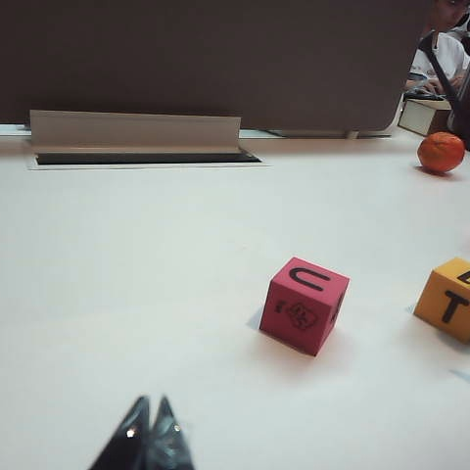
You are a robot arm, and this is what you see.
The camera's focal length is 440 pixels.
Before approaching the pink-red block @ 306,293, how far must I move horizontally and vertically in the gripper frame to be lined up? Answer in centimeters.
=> 9.2cm to the right, then 12.4cm down
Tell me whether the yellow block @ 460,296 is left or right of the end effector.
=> right
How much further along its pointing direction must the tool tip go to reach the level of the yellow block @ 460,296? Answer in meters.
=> about 0.250m
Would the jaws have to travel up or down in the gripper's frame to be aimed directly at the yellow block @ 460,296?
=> down
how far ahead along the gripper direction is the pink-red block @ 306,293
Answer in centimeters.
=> about 21.3cm
